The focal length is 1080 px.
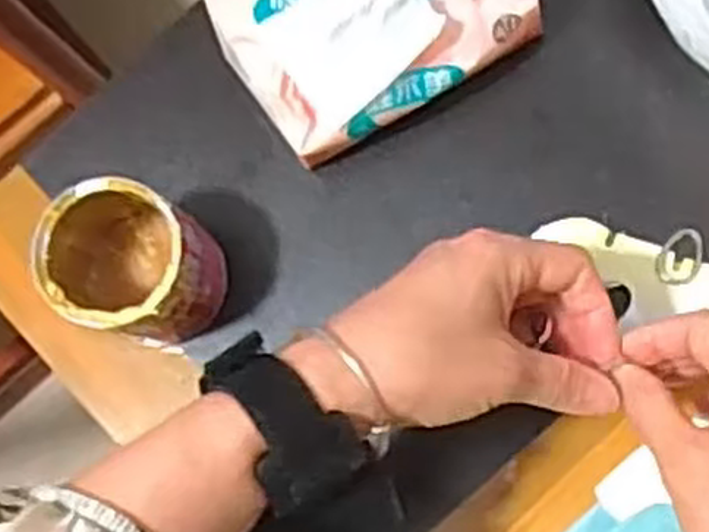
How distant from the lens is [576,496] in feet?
1.593

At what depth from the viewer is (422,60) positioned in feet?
1.625

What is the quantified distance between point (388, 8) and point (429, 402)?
0.191 meters

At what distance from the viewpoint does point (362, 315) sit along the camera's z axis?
0.387 metres

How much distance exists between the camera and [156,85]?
0.560 meters

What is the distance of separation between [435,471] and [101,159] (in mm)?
221

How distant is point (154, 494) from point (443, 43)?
0.256 metres

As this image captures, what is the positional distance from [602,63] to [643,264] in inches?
4.09

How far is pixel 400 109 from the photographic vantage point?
1.671 feet

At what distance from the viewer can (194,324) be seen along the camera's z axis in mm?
514

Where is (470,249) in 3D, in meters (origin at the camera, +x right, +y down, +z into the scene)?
(0.043, -0.006, 0.398)

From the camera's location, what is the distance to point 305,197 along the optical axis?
540mm

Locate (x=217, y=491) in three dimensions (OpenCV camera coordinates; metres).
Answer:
(-0.043, 0.071, 0.341)

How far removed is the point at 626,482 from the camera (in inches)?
18.85

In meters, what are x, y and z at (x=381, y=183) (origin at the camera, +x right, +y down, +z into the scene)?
(0.014, -0.040, 0.539)

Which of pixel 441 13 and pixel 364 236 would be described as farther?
pixel 364 236

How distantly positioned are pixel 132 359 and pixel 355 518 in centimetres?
19.2

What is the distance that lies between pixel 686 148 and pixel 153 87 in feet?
0.865

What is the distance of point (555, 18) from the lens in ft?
1.762
